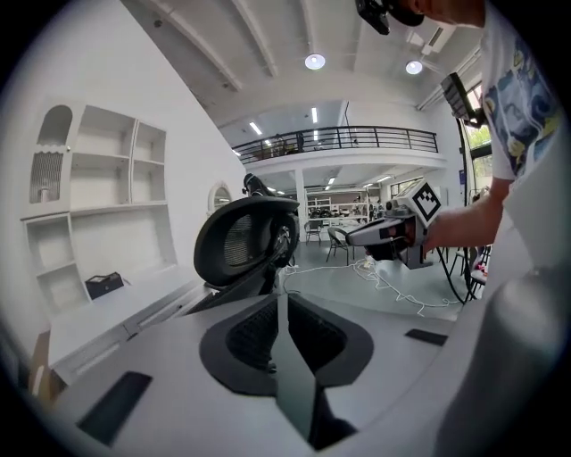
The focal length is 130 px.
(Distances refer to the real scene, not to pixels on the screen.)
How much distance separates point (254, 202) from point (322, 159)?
4517mm

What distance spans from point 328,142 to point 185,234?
5.04m

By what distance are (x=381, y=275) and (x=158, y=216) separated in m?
2.89

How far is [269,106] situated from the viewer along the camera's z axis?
4.24m

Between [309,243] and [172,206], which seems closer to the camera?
[172,206]

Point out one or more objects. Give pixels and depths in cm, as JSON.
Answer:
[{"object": "chair", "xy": [245, 241], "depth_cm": 26.7}]

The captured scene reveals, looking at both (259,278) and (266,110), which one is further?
(266,110)

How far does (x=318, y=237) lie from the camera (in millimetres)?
4447

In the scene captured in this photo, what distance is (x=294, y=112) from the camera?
4.69 m

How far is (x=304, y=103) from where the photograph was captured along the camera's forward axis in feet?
13.77

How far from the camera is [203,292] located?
768 mm

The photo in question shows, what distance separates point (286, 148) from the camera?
15.261 ft

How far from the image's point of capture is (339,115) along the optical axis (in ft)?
15.87

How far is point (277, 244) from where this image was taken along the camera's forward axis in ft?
1.07

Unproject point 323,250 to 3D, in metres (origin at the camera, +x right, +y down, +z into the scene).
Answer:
(1.040, 0.593, 3.396)

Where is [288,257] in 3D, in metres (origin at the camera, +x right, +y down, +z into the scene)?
(0.012, 0.071, 0.316)

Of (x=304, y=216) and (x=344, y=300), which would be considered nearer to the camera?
(x=344, y=300)

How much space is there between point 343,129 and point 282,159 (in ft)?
8.58
